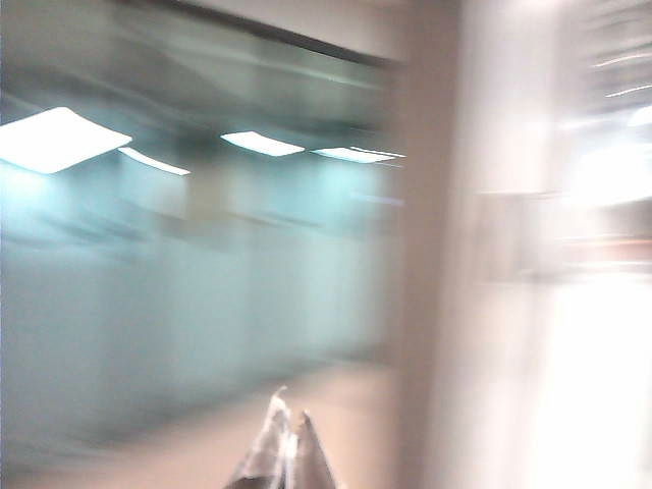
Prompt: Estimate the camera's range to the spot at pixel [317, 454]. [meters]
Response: approximately 0.081m

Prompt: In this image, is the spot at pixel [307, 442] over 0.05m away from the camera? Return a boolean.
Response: true

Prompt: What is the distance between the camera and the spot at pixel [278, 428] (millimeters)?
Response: approximately 89mm

